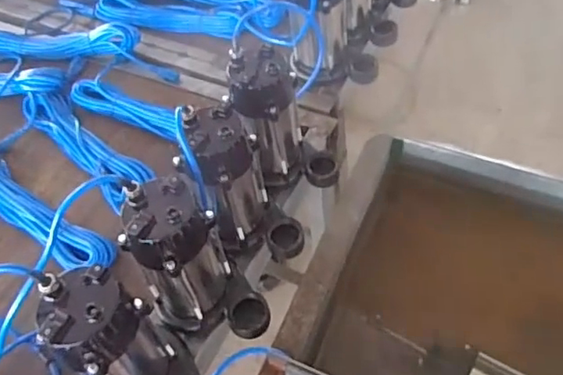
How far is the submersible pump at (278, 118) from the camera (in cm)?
83.4
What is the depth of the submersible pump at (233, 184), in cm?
75.8
